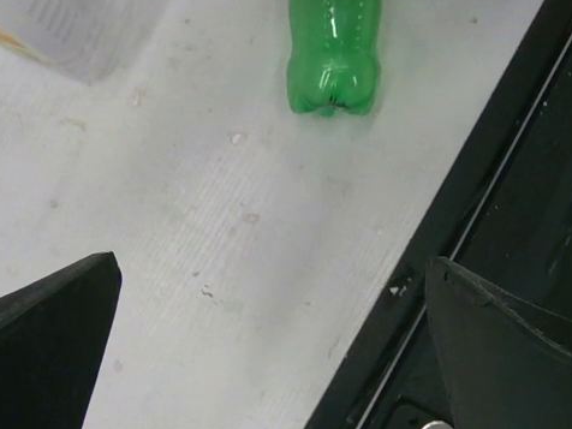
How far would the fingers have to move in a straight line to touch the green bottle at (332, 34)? 22.2 centimetres
